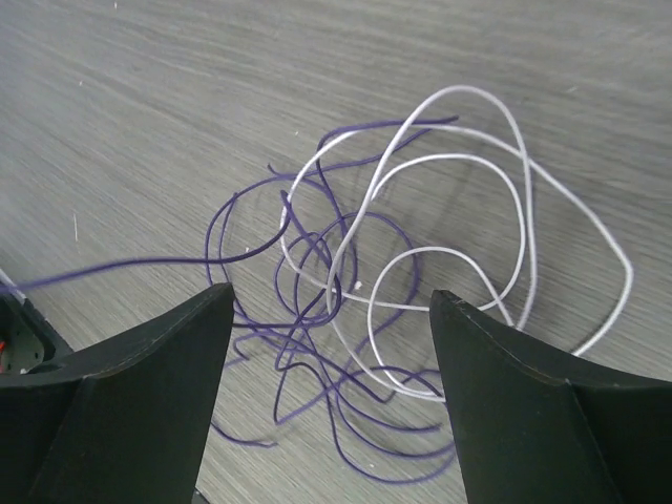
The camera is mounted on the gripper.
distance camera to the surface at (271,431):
252 mm.
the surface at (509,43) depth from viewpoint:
182 mm.
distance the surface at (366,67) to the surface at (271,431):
218 mm.
